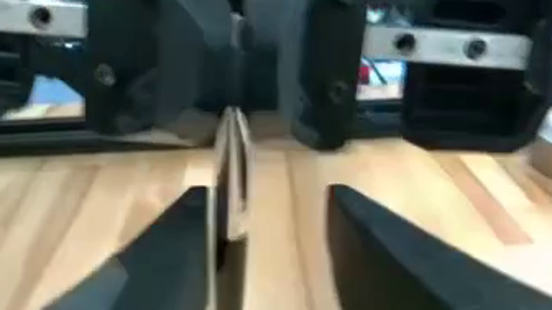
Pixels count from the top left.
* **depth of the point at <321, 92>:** 136 mm.
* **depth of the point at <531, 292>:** 69 mm.
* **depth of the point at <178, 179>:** 510 mm.
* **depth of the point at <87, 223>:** 438 mm.
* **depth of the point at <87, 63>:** 127 mm.
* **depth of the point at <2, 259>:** 393 mm.
